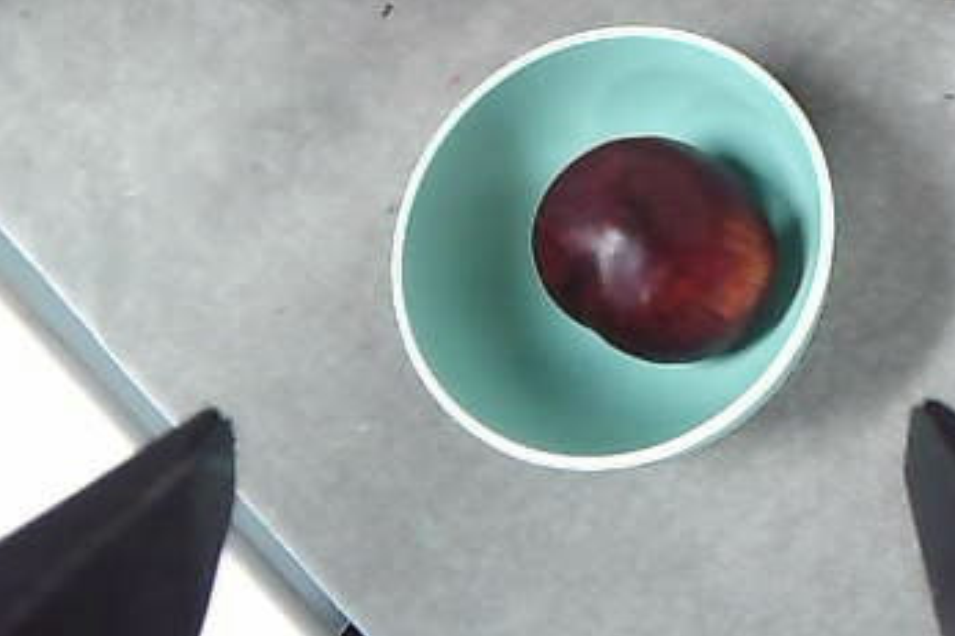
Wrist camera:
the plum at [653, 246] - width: 6.5 cm
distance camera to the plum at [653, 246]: 31.1 cm
